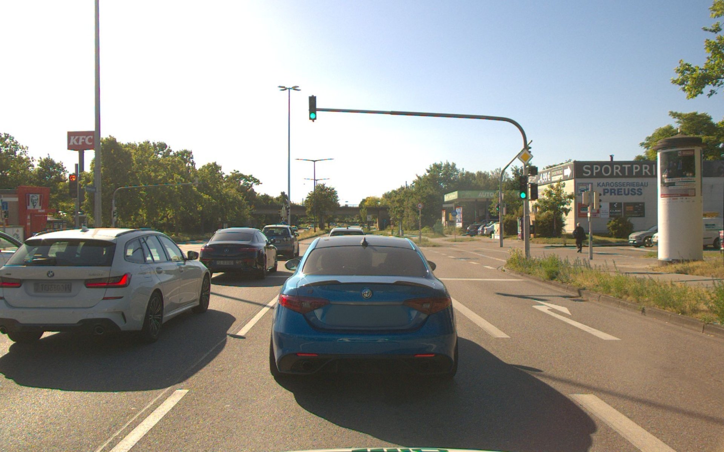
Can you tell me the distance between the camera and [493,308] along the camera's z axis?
38.8 ft

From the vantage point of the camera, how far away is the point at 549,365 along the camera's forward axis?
680cm

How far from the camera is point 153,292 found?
814 cm

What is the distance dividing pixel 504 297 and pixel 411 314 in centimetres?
913

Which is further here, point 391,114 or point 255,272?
point 391,114

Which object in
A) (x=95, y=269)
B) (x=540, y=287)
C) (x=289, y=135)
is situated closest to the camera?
(x=95, y=269)

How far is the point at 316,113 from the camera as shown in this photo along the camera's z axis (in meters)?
22.0

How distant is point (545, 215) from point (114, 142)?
153ft

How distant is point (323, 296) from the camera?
5.31m

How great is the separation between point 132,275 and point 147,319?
2.03ft

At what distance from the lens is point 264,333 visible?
8707mm

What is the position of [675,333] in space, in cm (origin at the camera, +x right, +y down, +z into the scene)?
(475, 163, 941)

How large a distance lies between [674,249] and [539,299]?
933 cm

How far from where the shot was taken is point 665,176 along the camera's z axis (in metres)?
20.5

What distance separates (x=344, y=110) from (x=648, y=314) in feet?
44.9

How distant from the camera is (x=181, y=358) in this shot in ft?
23.3

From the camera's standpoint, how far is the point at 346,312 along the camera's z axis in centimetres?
529

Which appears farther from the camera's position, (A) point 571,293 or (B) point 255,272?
(B) point 255,272

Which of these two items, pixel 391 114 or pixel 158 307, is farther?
pixel 391 114

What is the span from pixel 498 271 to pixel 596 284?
21.7 ft

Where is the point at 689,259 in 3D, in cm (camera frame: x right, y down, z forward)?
(947, 105, 1795)

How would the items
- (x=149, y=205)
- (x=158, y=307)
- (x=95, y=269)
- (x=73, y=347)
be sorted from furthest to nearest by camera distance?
1. (x=149, y=205)
2. (x=158, y=307)
3. (x=73, y=347)
4. (x=95, y=269)

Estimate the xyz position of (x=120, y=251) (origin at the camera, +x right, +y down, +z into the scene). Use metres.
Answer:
(-2.93, 0.33, 7.21)
